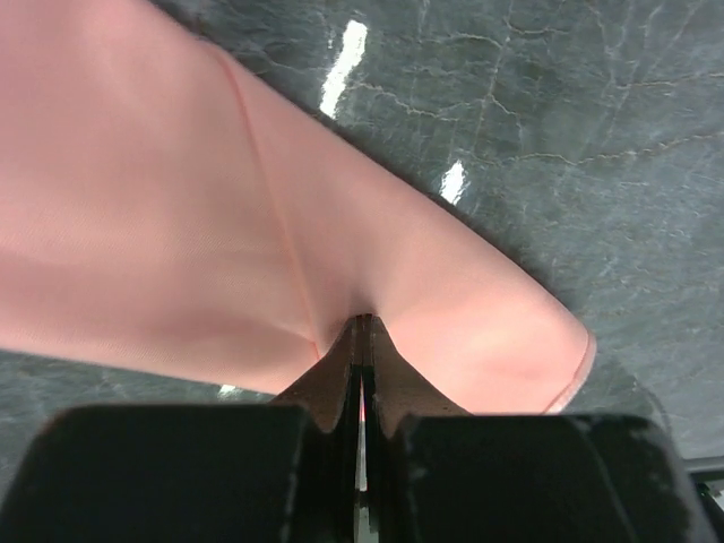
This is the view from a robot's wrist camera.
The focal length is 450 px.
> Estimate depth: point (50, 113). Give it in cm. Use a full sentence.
The distance between the lens and point (50, 113) is 9.1 centimetres.
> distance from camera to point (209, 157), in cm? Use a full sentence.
The camera sees point (209, 157) at a depth of 10.5 centimetres.
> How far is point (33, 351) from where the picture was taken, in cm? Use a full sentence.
Point (33, 351) appears at a camera distance of 12.1 centimetres.
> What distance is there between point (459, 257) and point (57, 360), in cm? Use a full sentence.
The straight-line distance between point (459, 257) and point (57, 360) is 13.0 centimetres.
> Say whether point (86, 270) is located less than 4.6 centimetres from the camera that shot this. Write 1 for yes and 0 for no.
0
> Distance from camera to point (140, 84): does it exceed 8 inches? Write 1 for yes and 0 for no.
0
